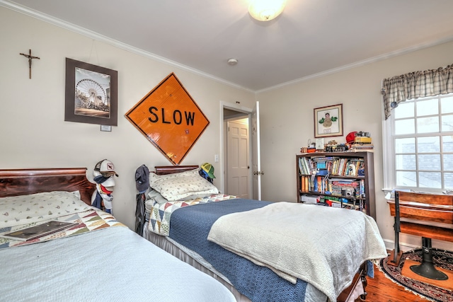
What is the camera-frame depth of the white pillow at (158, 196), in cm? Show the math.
Edges: (148, 190), (168, 201)
Actual span across the line of sight ≈ 25.9 cm
Span in pixels = √((168 − 148)² + (201 − 190)²) = 23 px
Focal length ≈ 210 px
Depth = focal length × actual span ÷ span in pixels = 210 × 25.9 ÷ 23 = 236.5 cm
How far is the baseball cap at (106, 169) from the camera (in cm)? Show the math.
Edges: (93, 175), (118, 175)
Actual span across the line of sight ≈ 26.1 cm
Span in pixels = 118 − 93 = 25 px
Depth = focal length × actual span ÷ span in pixels = 210 × 26.1 ÷ 25 = 219.2 cm
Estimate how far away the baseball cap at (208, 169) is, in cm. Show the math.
Edges: (202, 164), (215, 177)
Actual span across the line of sight ≈ 27.9 cm
Span in pixels = √((215 − 202)² + (177 − 164)²) = 18 px
Depth = focal length × actual span ÷ span in pixels = 210 × 27.9 ÷ 18 = 325.5 cm
